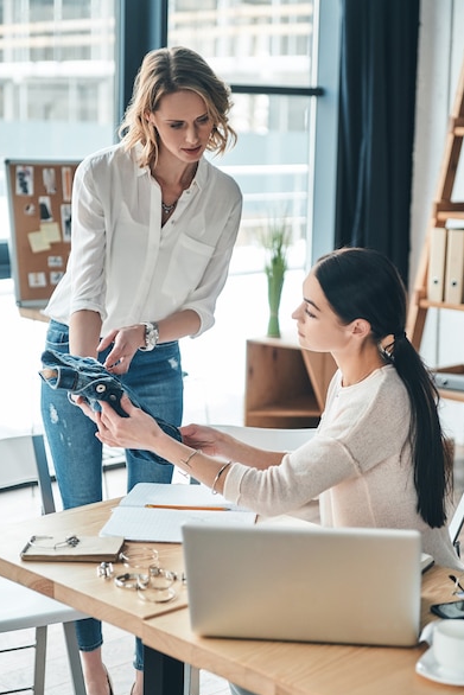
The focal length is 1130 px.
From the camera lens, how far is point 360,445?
6.39ft

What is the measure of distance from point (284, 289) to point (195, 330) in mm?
2992

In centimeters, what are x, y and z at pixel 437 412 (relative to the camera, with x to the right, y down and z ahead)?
(37, 12, 204)

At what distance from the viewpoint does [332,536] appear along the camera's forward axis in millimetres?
1489

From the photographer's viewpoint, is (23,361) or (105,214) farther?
(23,361)

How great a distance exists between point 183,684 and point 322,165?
13.0 ft

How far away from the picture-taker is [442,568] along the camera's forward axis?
6.22ft

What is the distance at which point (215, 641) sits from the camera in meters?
1.58

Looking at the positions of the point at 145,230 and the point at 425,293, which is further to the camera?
the point at 425,293

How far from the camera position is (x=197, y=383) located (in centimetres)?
534

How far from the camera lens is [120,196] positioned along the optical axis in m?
2.60

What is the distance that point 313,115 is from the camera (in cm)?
552

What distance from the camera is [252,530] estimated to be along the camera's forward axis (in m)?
1.50

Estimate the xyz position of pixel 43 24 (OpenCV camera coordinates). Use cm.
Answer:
(-75, -128, 447)

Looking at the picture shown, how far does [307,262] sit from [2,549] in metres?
3.91

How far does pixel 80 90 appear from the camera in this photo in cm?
466

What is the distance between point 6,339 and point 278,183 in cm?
162

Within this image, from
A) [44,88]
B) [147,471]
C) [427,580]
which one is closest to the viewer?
[427,580]

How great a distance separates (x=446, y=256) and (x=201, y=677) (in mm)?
2451

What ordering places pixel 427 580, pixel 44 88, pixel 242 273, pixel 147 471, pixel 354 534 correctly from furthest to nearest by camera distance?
1. pixel 242 273
2. pixel 44 88
3. pixel 147 471
4. pixel 427 580
5. pixel 354 534

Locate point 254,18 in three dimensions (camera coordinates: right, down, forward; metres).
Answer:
(0.10, -1.53, 5.22)

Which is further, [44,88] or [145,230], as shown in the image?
[44,88]

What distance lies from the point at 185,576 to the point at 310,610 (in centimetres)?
22
